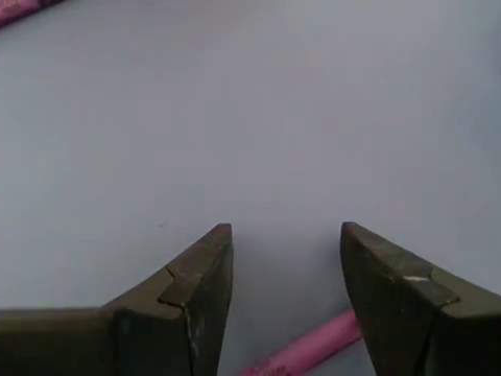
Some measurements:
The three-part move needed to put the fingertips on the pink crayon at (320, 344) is 0.3in right, 0.8in down and 0.8in back.
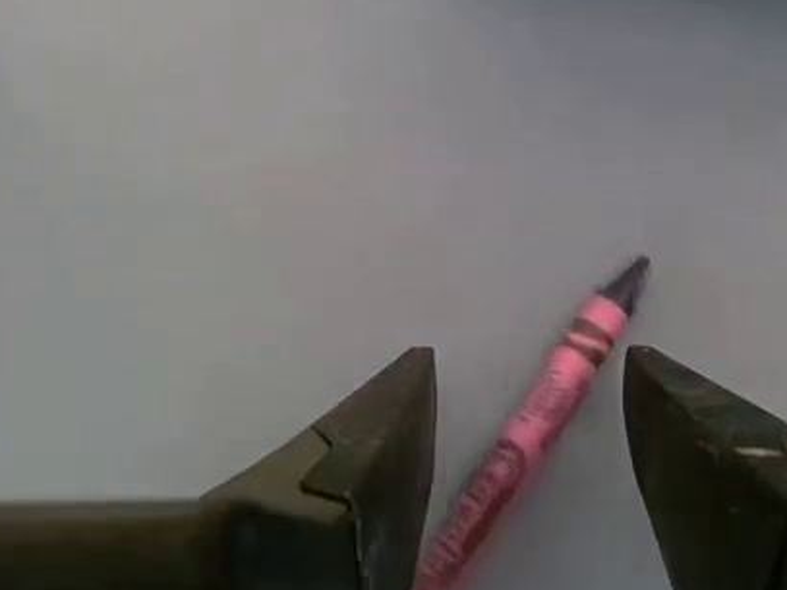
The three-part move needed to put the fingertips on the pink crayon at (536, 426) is 0.0in right, 0.3in down and 0.1in back.
